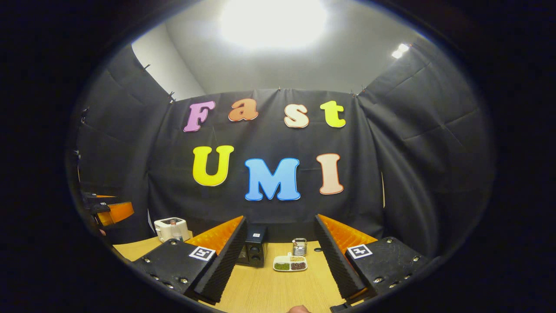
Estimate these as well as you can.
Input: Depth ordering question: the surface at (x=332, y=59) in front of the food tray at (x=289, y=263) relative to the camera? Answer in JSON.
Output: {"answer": false}
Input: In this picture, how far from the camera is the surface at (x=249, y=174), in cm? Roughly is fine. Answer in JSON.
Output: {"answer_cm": 86}
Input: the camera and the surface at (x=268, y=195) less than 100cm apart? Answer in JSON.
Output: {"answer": true}
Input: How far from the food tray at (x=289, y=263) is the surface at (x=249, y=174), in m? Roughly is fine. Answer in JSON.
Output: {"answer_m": 0.63}
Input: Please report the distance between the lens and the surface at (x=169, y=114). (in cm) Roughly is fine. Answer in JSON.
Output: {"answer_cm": 103}
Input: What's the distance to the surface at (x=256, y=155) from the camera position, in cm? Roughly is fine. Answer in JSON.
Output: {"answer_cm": 89}
